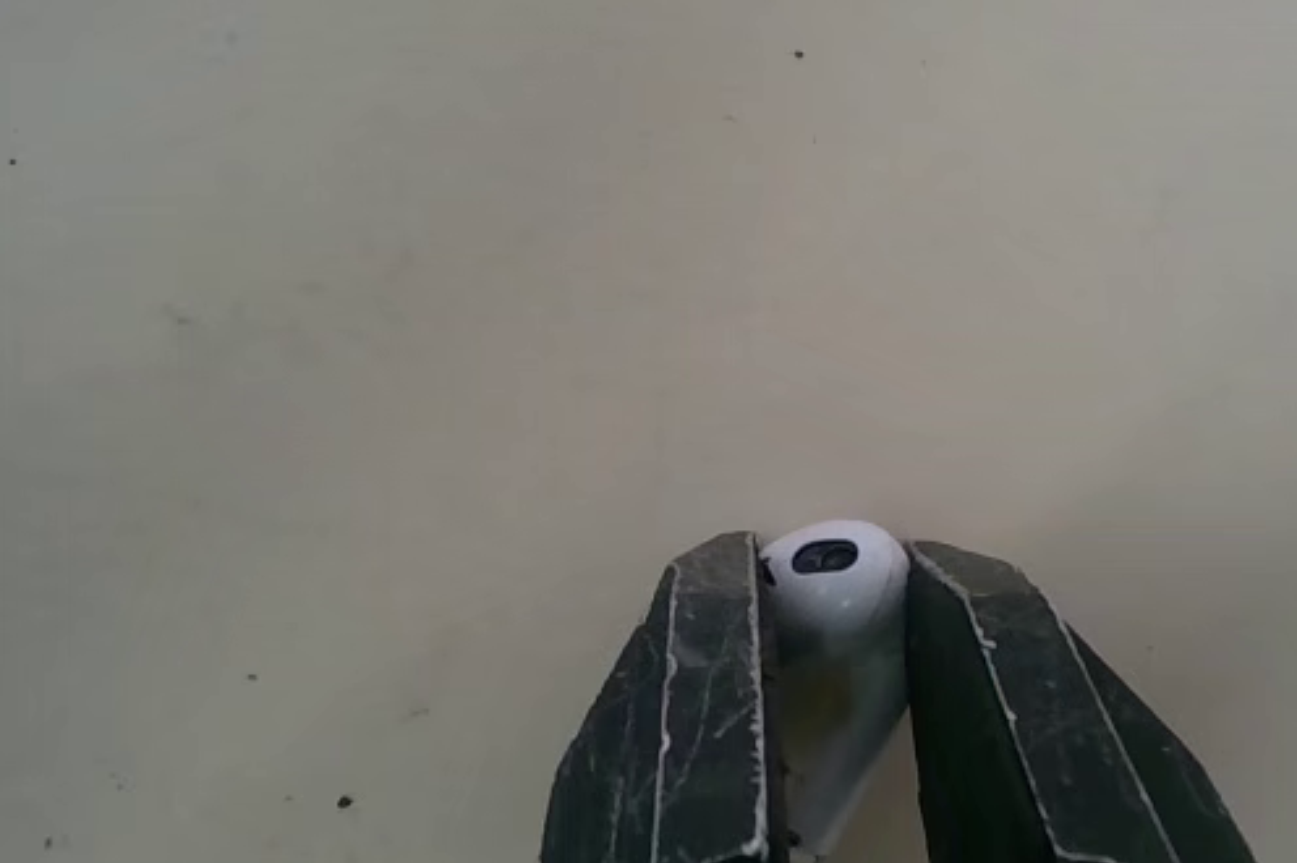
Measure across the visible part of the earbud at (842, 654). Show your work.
Actual span ≈ 2.9 cm
Edge pixels: (832, 521), (854, 808)
Span in the image = √((854 - 832)² + (808 - 521)²) = 288 px
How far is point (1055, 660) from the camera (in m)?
0.07
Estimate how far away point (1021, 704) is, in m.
0.07
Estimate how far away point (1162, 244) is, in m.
0.13
